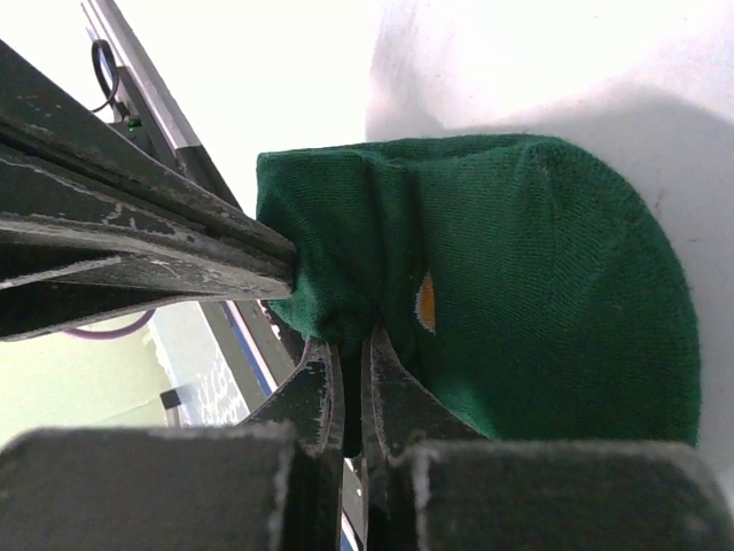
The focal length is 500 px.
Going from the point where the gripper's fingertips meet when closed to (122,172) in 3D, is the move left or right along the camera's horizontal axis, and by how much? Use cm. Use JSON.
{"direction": "left", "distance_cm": 4.5}

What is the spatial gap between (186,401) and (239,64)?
1.922 feet

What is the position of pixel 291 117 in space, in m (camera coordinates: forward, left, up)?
(0.193, 0.029, 0.062)

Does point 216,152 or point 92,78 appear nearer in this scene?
point 216,152

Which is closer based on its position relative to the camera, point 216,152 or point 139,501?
point 139,501

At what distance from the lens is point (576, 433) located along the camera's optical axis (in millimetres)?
100

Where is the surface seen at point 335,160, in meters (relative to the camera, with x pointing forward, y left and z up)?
(0.121, 0.008, 0.028)

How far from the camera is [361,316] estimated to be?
0.12 metres

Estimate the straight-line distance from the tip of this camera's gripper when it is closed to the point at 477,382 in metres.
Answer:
0.04

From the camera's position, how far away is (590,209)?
0.09 meters

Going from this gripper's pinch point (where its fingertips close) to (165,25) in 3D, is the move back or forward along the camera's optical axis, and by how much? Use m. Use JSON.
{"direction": "forward", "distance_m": 0.156}

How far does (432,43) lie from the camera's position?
118mm

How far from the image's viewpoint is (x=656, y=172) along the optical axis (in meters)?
0.08

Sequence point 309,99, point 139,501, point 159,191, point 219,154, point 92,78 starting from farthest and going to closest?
point 92,78
point 219,154
point 309,99
point 159,191
point 139,501

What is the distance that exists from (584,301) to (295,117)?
137 millimetres

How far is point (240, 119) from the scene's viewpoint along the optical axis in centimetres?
23.9

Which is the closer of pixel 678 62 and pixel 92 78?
pixel 678 62

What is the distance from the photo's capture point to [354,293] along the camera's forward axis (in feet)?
0.40

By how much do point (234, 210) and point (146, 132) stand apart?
1.079ft

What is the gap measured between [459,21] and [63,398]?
154.3 cm

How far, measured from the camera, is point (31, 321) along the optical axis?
121 mm

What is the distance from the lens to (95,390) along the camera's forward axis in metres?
1.39

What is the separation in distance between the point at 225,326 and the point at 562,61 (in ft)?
1.02

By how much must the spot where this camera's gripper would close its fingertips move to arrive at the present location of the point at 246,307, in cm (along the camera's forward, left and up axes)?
(16.5, 7.4, -0.3)

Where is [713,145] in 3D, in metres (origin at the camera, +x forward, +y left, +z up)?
(0.075, -0.053, 0.020)

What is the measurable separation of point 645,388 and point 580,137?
47 mm

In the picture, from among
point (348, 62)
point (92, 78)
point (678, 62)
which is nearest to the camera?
point (678, 62)
